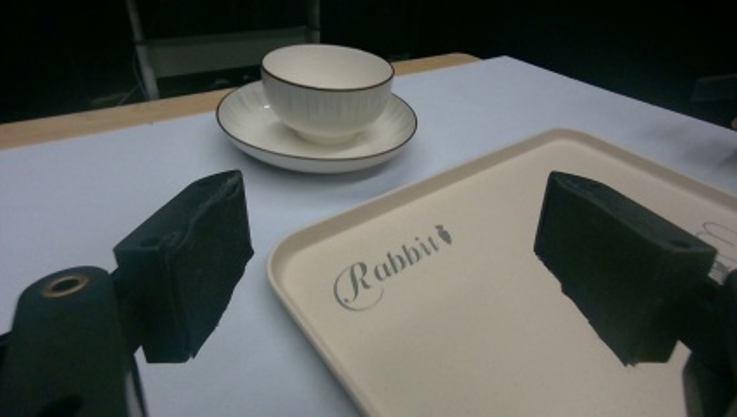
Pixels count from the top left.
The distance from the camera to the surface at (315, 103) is 28.6 centimetres.
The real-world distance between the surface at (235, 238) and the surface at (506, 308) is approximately 17.5 centimetres.
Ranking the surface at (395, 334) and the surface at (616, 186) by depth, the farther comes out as the surface at (616, 186).
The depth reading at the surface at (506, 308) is 21.6 centimetres.
